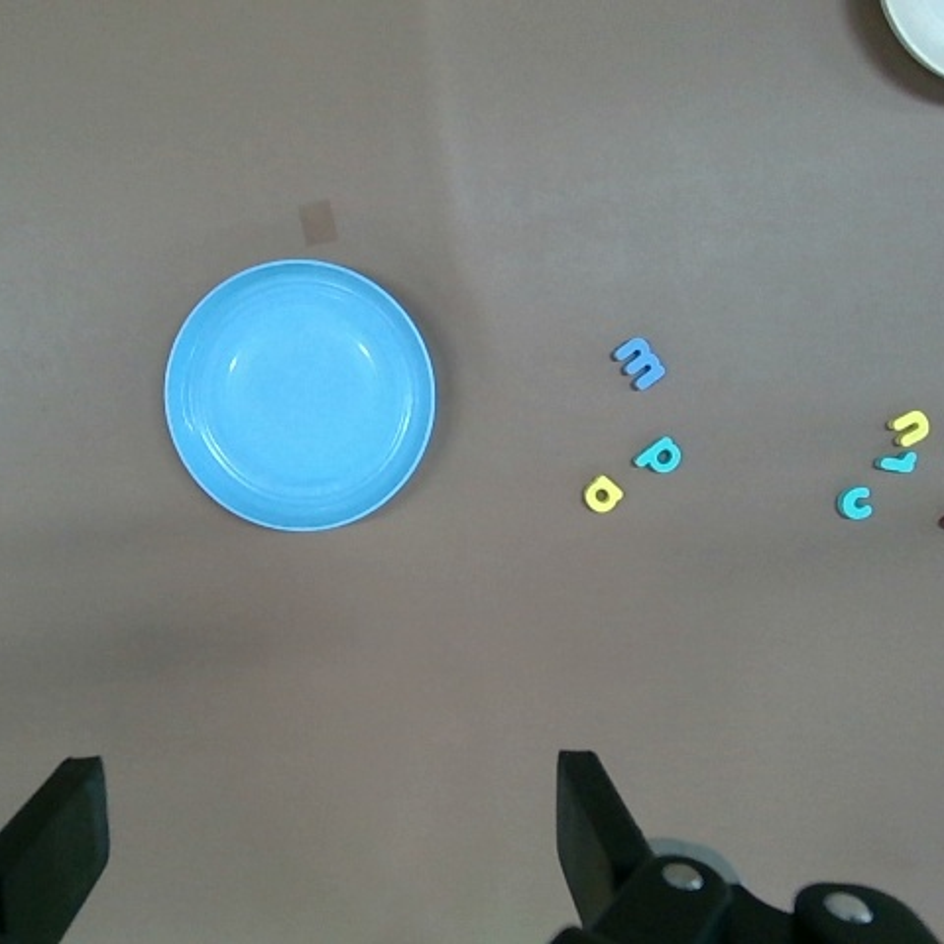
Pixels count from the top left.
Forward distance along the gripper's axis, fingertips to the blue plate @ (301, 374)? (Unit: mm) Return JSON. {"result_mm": 421}
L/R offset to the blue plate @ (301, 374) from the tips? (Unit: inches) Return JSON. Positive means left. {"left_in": 2.0}
